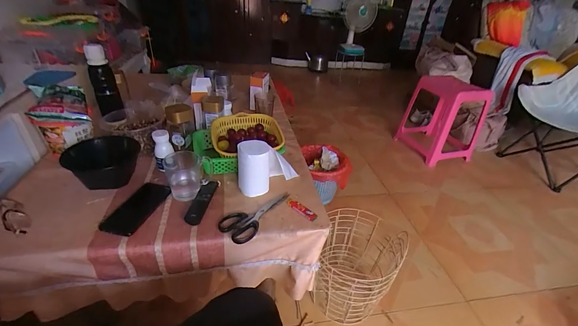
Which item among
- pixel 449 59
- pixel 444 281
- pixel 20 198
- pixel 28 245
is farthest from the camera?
pixel 449 59

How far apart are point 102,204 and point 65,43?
1.02 metres

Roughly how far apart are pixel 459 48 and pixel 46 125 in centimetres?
233.3

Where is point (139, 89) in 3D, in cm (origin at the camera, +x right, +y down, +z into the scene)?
(-60.2, -29.7, 113.5)

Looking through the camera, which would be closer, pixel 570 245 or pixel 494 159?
pixel 570 245

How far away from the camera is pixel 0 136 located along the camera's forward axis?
2.671 feet

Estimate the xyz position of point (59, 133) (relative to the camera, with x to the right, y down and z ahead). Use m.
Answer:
(-0.599, -0.077, 0.736)

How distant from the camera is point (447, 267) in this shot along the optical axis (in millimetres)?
1103

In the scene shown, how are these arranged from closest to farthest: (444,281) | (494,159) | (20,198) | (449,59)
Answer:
(20,198), (444,281), (494,159), (449,59)

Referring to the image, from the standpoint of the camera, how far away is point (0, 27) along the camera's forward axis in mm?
1063

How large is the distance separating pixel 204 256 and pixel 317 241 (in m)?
0.25

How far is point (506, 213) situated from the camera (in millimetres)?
1358

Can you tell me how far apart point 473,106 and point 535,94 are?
317mm

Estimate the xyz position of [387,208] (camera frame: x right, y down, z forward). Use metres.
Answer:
(0.448, 0.208, 1.270)

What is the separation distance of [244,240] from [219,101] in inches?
18.26

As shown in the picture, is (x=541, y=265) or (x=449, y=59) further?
(x=449, y=59)

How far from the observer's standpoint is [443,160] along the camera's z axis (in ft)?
5.54

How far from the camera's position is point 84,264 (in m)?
0.55

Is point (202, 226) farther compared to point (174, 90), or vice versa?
point (174, 90)

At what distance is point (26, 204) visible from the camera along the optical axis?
0.64m

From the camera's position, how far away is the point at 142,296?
0.64 m

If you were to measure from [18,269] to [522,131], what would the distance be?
7.893 feet

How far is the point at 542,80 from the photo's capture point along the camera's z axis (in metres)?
1.68
